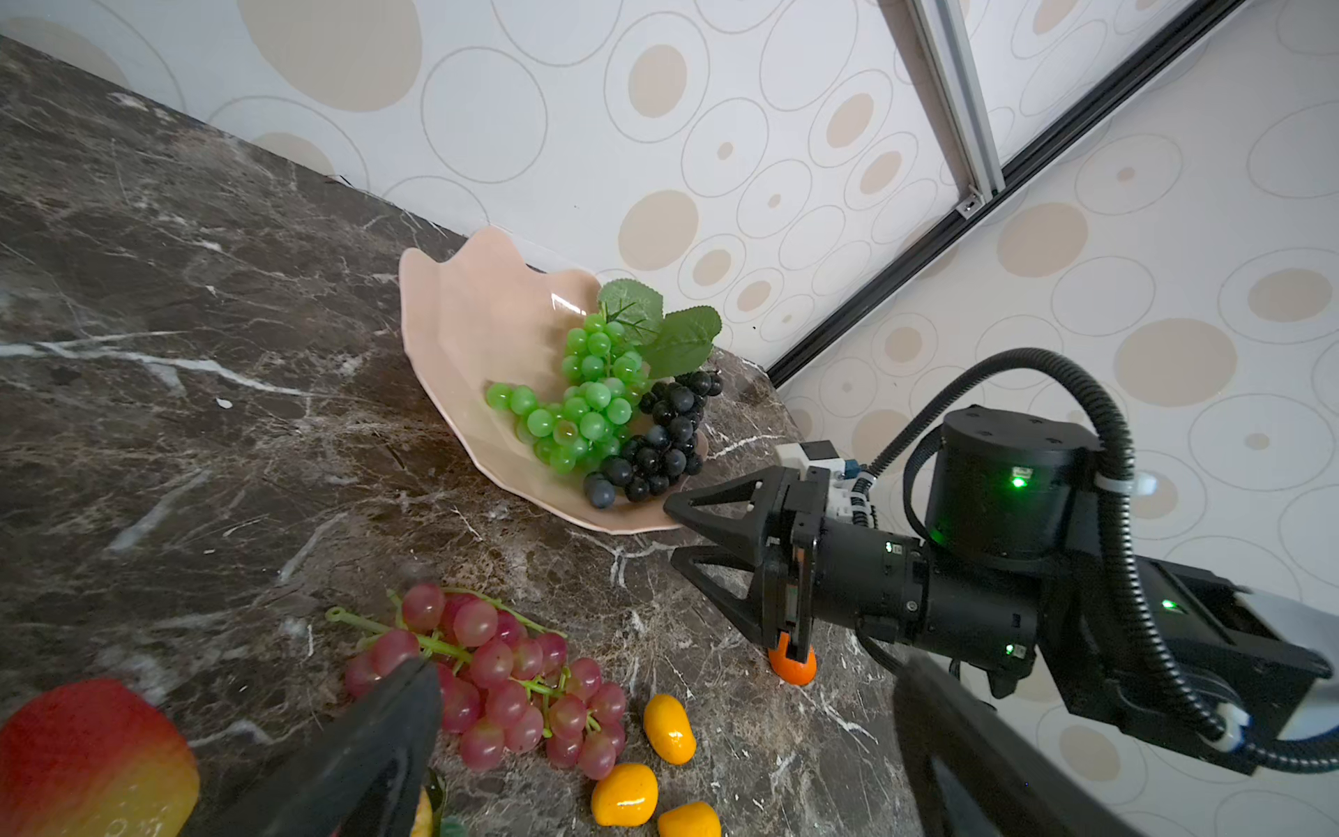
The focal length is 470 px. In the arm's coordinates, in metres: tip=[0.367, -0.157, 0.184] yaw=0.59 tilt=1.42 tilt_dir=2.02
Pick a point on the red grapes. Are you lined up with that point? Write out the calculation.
Red grapes: pixel (500, 675)
Spot straight below the gripper: below the image
Error right in the image ≈ 0.023 m
Error up in the image ≈ 0.056 m
Image right, in the arm's axes = (cos(yaw), sin(yaw)) = (cos(0.59), sin(0.59)) = (0.831, 0.556)
Image up, in the arm's axes = (-sin(yaw), cos(yaw)) = (-0.556, 0.831)
Move = error right × image right + error up × image up = 0.023 × (0.831, 0.556) + 0.056 × (-0.556, 0.831) = (-0.012, 0.059) m
Goal = tip + move = (0.367, -0.157) + (-0.012, 0.059) = (0.355, -0.098) m
Distance to move = √((-0.012)² + 0.059²) = 0.060 m
Lined up (within 0.02 m)? 0.060 ≥ 0.02, so no
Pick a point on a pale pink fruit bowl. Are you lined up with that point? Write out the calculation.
Pale pink fruit bowl: pixel (472, 327)
Spot straight below the gripper: below the image
Error right in the image ≈ -0.058 m
Error up in the image ≈ 0.273 m
Image right, in the arm's axes = (cos(yaw), sin(yaw)) = (cos(0.59), sin(0.59)) = (0.831, 0.556)
Image up, in the arm's axes = (-sin(yaw), cos(yaw)) = (-0.556, 0.831)
Move = error right × image right + error up × image up = -0.058 × (0.831, 0.556) + 0.273 × (-0.556, 0.831) = (-0.200, 0.195) m
Goal = tip + move = (0.367, -0.157) + (-0.200, 0.195) = (0.167, 0.038) m
Distance to move = √((-0.200)² + 0.195²) = 0.279 m
Lined up (within 0.02 m)? 0.279 ≥ 0.02, so no
